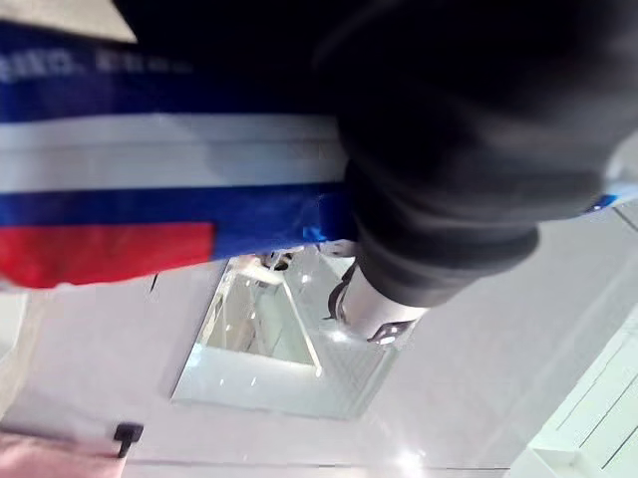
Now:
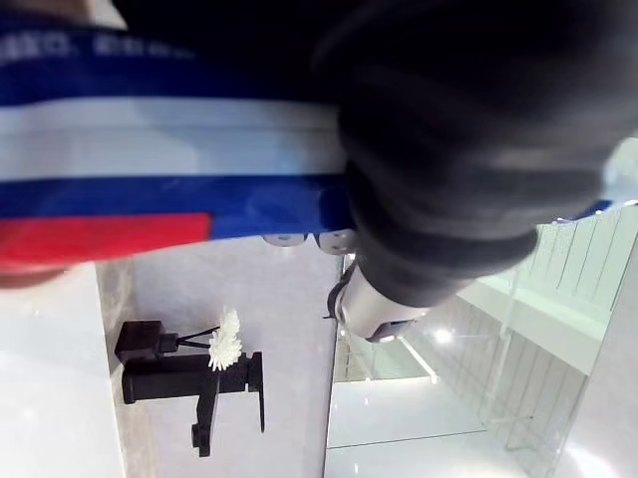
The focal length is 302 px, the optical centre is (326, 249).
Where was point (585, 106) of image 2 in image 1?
on the gripper
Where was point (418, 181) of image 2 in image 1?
on the gripper
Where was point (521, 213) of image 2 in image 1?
on the gripper
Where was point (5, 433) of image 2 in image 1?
out of view
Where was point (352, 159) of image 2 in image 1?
on the gripper
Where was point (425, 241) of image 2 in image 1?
on the gripper
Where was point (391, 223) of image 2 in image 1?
on the gripper
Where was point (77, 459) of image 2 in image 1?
out of view
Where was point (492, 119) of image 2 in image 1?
on the gripper
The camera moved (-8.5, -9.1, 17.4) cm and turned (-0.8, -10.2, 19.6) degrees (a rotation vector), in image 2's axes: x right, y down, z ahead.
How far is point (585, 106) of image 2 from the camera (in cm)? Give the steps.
In image 1: it moves with the camera, so can't triangulate
Depth by eye ~ 5.0 cm
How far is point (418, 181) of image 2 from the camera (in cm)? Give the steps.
In image 1: it moves with the camera, so can't triangulate
Depth by eye ~ 5.9 cm
